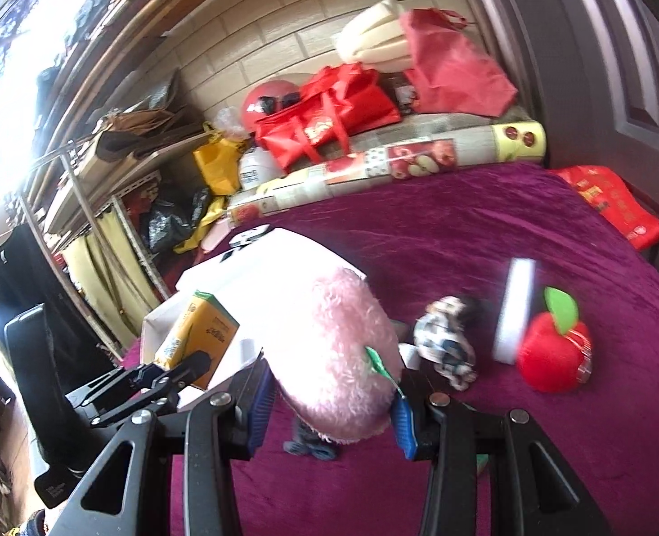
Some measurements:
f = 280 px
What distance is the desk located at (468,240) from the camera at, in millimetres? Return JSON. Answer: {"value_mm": 356}
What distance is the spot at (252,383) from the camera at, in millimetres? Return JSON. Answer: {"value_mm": 85}
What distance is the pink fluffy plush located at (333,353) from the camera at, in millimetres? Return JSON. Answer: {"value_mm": 83}
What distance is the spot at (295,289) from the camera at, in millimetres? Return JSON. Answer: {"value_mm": 95}
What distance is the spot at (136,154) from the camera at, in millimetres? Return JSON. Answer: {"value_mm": 689}
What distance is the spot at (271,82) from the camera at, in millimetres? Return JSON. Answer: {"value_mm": 794}
